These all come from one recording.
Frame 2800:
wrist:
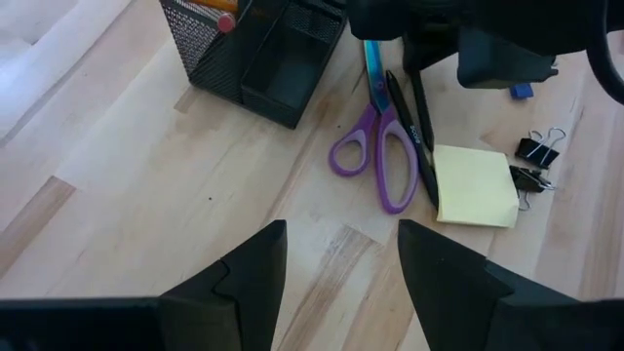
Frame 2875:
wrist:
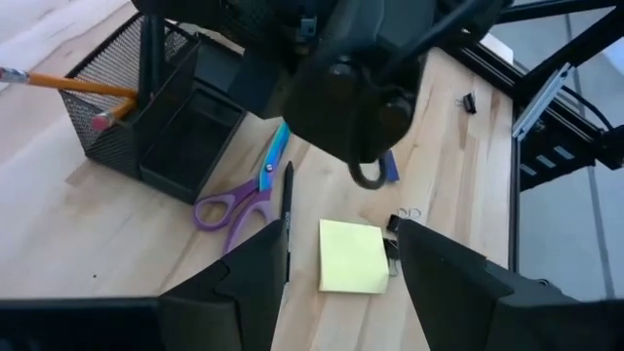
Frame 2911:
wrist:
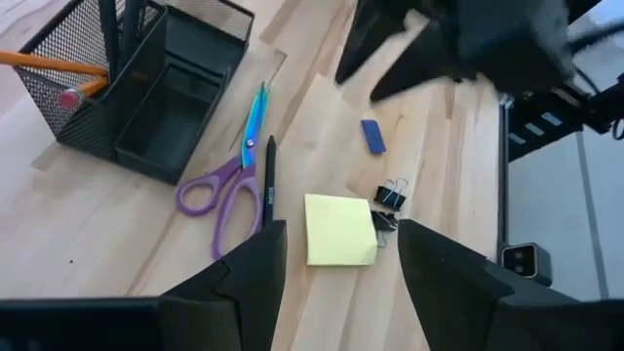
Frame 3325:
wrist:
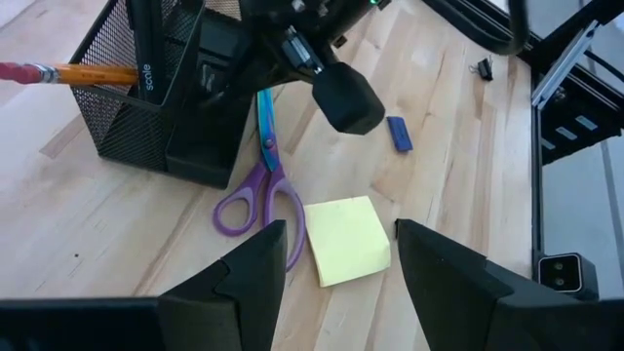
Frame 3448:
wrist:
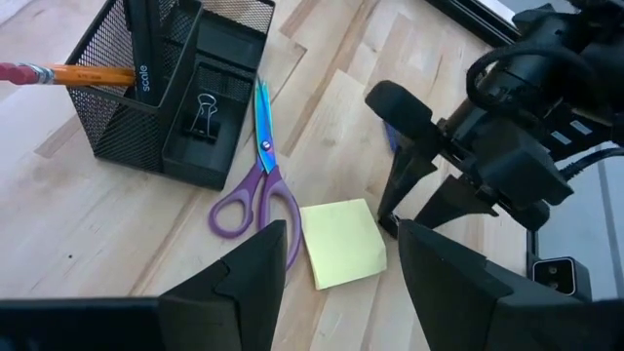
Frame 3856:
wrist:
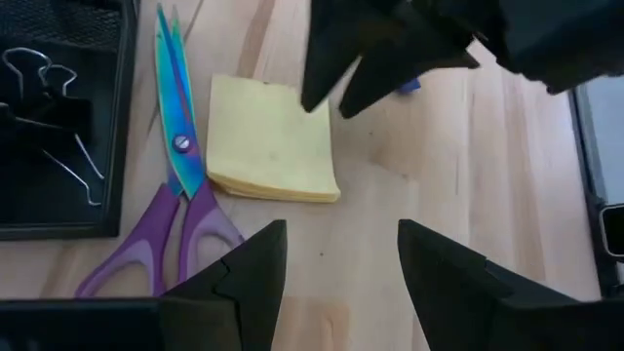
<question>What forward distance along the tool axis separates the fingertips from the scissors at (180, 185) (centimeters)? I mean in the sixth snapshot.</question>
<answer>approx. 5.6 cm</answer>
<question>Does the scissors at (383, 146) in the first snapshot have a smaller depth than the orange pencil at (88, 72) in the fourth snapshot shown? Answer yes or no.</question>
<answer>no</answer>
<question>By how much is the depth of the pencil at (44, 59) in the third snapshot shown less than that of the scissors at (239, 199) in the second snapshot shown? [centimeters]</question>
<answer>12.0 cm</answer>
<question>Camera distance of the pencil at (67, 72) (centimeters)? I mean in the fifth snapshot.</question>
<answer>approx. 17.1 cm</answer>
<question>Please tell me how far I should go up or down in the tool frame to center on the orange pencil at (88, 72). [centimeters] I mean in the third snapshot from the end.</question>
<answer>up 5.2 cm</answer>
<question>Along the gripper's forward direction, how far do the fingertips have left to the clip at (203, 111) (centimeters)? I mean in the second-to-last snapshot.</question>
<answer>approx. 20.7 cm</answer>
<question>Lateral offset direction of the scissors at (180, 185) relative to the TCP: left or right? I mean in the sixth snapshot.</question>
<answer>left</answer>
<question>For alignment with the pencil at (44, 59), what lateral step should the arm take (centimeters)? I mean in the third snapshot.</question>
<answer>left 18.7 cm</answer>
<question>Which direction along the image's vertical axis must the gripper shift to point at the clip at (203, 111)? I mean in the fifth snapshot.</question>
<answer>up</answer>
